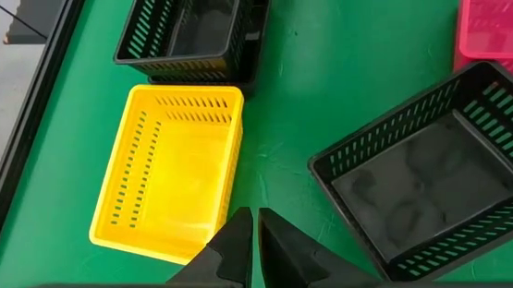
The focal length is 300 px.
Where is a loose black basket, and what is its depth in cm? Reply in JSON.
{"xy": [429, 185], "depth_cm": 25.4}
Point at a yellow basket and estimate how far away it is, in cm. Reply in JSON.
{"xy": [171, 175], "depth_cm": 32.0}
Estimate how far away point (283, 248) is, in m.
0.070
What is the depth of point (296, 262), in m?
0.064
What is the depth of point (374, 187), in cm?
26.6
